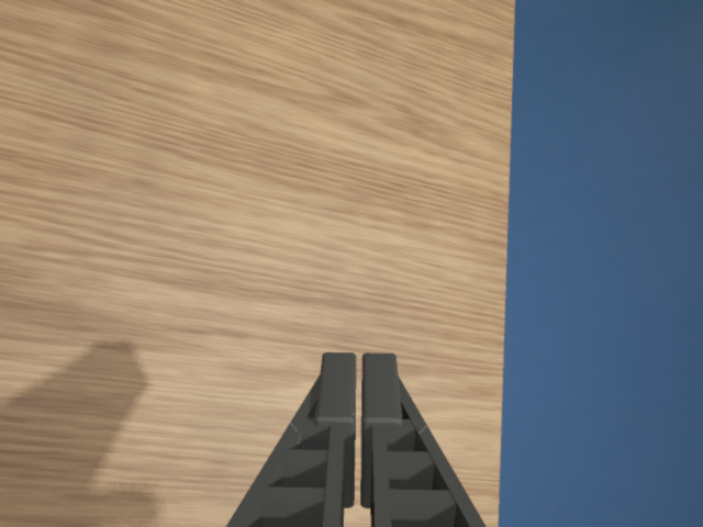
<question>does the camera sit more than 40 cm from pixel [358, 37]
(Y/N)</question>
<answer>N</answer>
<question>Which is the more faraway one, pixel [84, 116] or pixel [410, 230]?</question>
<answer>pixel [410, 230]</answer>
<question>Please determine how far apart pixel [410, 230] and pixel [84, 116] are.</question>
<answer>17 cm</answer>
<question>Depth to pixel [78, 216], please.</question>
<answer>23 cm</answer>
<question>Tell me how far into the scene pixel [605, 306] sits, measured from the camera.</question>
<answer>149 cm</answer>
<question>Estimate how far from the lens pixel [198, 52] is.</question>
<answer>26 cm</answer>
<question>Tell me the distance between the camera and pixel [296, 12].</question>
<answer>29 cm</answer>
